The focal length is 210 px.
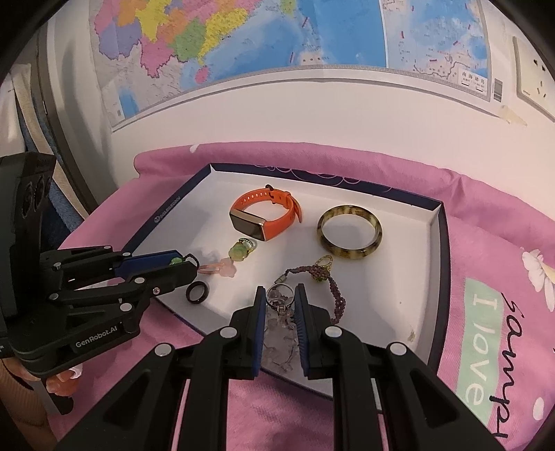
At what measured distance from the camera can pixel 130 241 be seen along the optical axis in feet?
0.661

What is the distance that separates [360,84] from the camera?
0.616 ft

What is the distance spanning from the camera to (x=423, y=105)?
0.543 feet

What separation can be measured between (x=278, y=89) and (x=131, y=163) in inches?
22.91

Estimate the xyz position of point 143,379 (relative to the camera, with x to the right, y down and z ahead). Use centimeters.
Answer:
(-4.3, 4.5, 4.7)

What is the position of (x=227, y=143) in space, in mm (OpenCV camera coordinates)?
(-88, -165, 331)

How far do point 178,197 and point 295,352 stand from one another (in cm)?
22.8

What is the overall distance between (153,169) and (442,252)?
0.572 meters

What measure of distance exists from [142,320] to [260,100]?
314 mm

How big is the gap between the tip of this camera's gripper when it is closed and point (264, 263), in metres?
0.063

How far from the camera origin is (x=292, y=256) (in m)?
0.188

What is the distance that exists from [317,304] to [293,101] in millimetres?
251

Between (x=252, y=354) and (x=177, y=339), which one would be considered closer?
(x=252, y=354)

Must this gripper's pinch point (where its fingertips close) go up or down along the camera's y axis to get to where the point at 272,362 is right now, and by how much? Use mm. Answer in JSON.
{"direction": "down", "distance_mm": 47}

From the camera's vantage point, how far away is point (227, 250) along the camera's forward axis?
0.204m

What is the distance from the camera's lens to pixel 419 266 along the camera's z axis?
156 millimetres

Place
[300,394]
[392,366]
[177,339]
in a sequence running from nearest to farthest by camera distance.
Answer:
1. [392,366]
2. [300,394]
3. [177,339]

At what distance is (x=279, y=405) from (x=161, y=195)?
343 mm

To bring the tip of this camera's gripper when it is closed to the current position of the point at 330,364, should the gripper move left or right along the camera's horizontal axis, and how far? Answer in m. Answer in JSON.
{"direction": "right", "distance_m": 0.017}

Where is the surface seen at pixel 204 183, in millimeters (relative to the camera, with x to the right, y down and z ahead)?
(-104, -80, 282)

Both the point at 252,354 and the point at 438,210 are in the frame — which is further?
the point at 438,210

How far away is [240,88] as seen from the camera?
0.840 feet

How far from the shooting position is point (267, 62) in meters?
0.211

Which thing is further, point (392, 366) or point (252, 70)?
point (252, 70)

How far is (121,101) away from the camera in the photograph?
0.368 m

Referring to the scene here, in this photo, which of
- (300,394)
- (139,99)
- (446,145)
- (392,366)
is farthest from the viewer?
(139,99)

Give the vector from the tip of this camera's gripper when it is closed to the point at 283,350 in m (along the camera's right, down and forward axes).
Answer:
(0.003, 0.040, 0.005)
